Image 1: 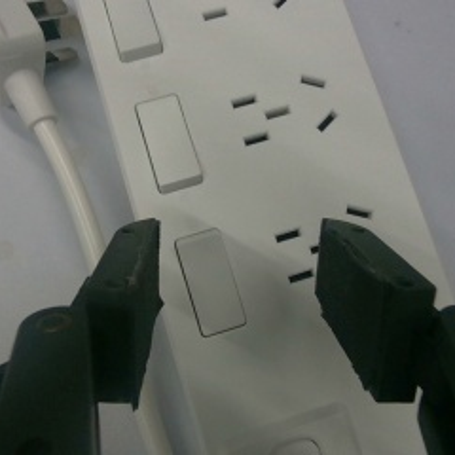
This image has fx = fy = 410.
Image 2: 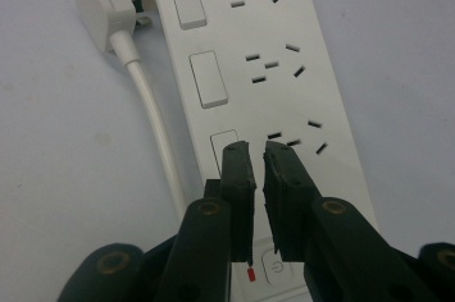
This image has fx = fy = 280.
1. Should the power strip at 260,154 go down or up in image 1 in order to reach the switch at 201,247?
Down.
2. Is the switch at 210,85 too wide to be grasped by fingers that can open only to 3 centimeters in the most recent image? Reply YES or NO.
NO.
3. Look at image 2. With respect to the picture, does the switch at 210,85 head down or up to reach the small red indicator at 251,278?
Down.
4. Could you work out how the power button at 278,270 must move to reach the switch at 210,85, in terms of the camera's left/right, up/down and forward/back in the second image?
Left: 3.5 centimeters / up: 9.5 centimeters / forward: 0.5 centimeters.
